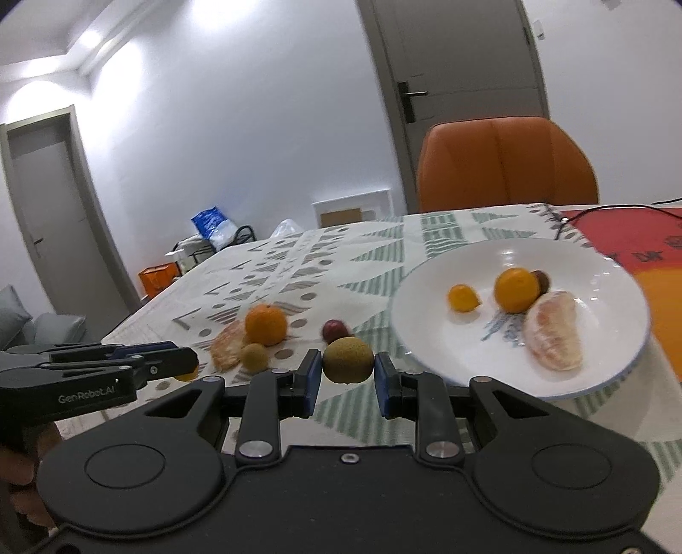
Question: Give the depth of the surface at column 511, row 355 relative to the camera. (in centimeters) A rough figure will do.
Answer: About 20 centimeters

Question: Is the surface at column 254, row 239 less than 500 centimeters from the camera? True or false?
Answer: True

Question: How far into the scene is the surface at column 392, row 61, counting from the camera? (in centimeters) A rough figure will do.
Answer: About 135 centimeters

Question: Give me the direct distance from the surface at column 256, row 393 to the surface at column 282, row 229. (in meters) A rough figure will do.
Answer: About 1.76 meters

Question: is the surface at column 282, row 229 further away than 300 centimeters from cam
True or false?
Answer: False

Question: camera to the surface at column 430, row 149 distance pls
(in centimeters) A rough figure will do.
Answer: About 69 centimeters

